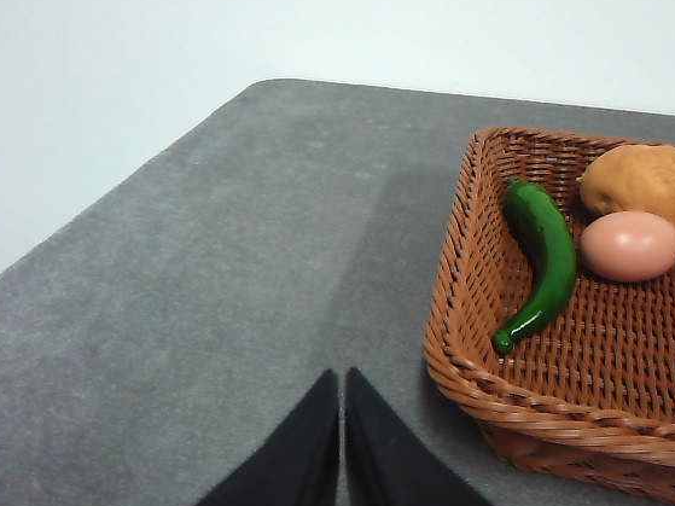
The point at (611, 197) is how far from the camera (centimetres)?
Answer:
Looks like 36.5 centimetres.
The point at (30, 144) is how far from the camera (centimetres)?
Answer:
Looks like 83.4 centimetres.
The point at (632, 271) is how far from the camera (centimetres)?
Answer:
Looks like 32.4 centimetres.
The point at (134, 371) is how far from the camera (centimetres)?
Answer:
Looks like 28.1 centimetres.
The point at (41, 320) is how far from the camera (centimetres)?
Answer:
Looks like 31.2 centimetres.
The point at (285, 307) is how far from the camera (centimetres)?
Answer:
Looks like 32.8 centimetres.
